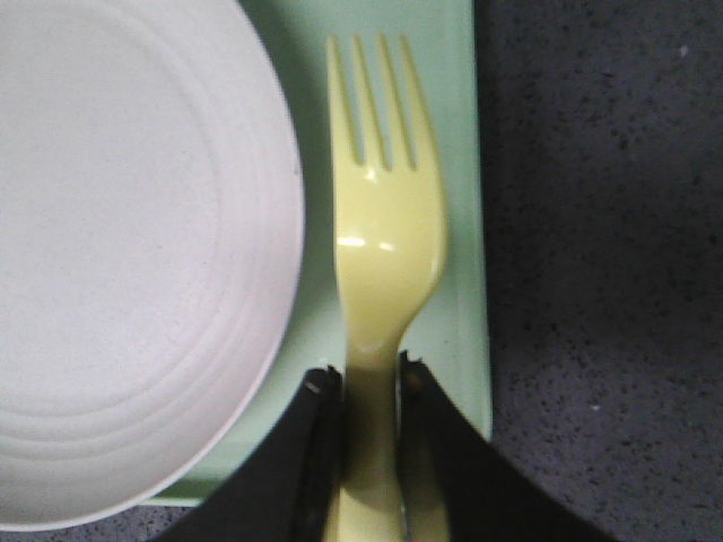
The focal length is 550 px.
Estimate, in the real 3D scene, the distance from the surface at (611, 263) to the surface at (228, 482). 0.158 metres
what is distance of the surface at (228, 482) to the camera 0.074 metres
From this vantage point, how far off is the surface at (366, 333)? 0.112 metres
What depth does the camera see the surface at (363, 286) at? 0.115 metres
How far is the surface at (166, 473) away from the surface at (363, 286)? 0.124 metres
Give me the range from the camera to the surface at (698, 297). 0.187 metres
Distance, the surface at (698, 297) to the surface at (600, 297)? 0.031 metres
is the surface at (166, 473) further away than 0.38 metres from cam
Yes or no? no
